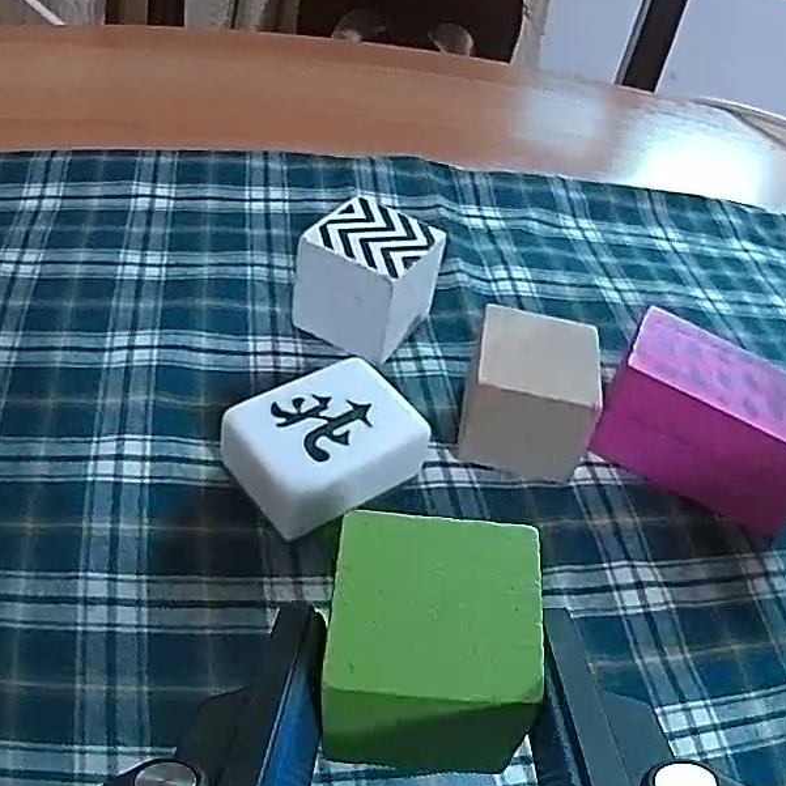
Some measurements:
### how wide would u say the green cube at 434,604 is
2.9 cm

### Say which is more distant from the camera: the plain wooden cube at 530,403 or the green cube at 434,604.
the plain wooden cube

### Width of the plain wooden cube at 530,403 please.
3.1 cm

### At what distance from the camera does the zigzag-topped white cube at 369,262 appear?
20.3 cm

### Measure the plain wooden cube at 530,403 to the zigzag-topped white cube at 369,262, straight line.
5.6 cm

